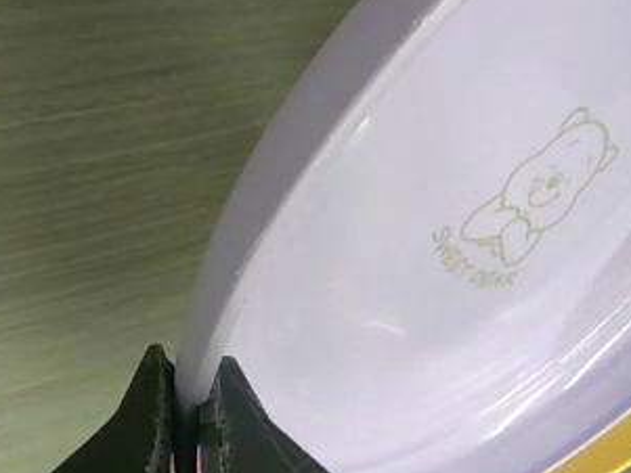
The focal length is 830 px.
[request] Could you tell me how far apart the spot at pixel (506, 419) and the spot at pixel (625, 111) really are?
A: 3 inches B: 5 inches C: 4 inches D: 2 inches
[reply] C: 4 inches
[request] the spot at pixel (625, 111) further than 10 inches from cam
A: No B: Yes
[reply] A: No
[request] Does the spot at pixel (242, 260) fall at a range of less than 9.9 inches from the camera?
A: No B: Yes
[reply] B: Yes
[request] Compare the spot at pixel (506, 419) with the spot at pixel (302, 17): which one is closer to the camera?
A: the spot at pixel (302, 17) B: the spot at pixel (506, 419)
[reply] B: the spot at pixel (506, 419)
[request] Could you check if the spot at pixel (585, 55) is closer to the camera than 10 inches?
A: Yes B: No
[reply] A: Yes
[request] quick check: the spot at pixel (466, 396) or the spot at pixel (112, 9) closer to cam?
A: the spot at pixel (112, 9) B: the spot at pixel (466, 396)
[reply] B: the spot at pixel (466, 396)
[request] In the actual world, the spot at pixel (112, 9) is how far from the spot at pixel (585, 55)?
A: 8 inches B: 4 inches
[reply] A: 8 inches
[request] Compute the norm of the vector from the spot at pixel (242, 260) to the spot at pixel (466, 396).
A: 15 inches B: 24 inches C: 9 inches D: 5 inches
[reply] D: 5 inches
